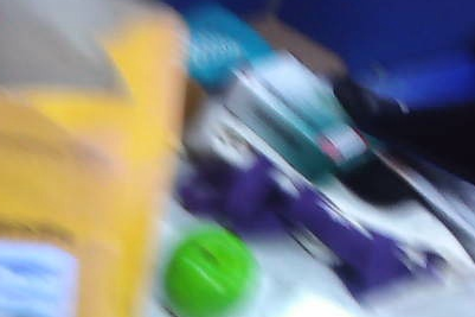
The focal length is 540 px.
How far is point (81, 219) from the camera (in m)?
0.219
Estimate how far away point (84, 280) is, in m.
0.248
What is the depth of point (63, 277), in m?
0.245
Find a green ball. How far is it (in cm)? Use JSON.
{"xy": [211, 270], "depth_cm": 42.7}
